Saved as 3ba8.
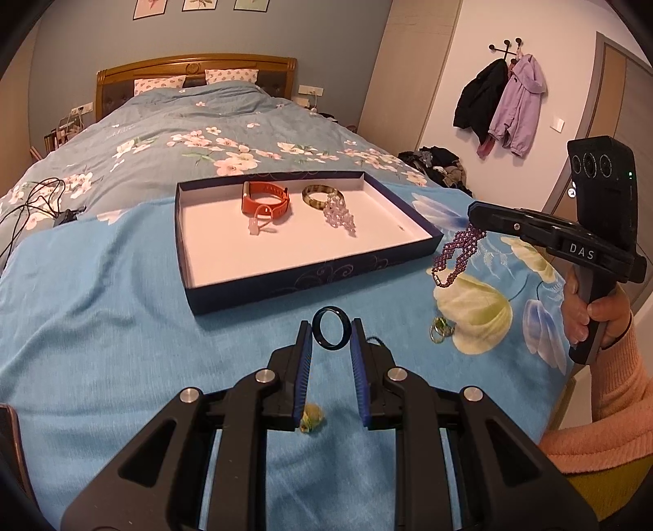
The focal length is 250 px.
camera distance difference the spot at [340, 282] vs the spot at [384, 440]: 10.6 cm
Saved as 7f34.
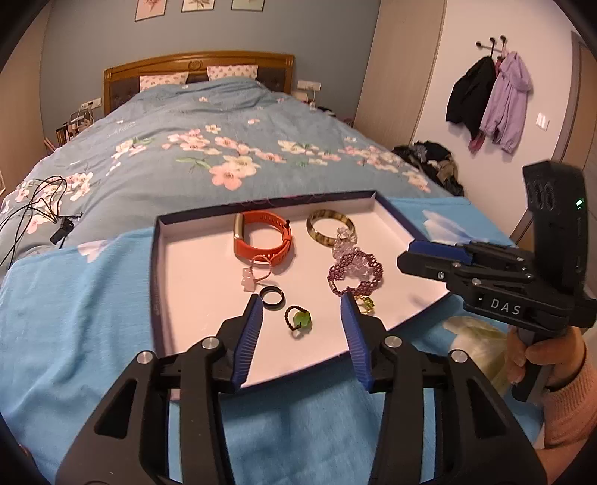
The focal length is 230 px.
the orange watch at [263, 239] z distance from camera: 25.2 cm
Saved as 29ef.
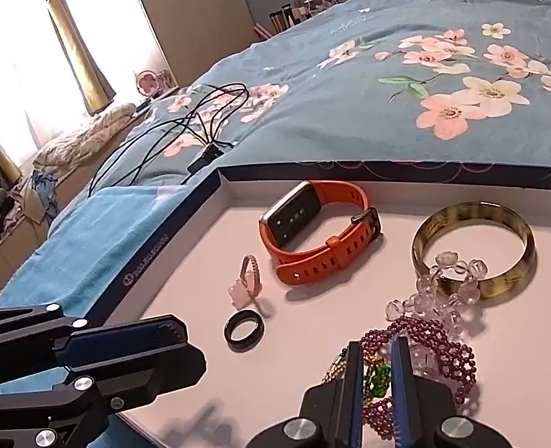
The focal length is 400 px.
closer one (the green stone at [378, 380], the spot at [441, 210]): the green stone at [378, 380]
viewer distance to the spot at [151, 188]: 42.8 cm
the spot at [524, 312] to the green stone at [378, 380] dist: 7.2 cm
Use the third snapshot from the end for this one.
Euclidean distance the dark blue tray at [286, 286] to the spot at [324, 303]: 3.7 cm
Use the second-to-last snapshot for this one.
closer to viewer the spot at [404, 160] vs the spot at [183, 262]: the spot at [183, 262]
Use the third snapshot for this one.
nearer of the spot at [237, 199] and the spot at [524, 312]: the spot at [524, 312]
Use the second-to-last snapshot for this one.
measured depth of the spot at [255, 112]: 108.1 cm
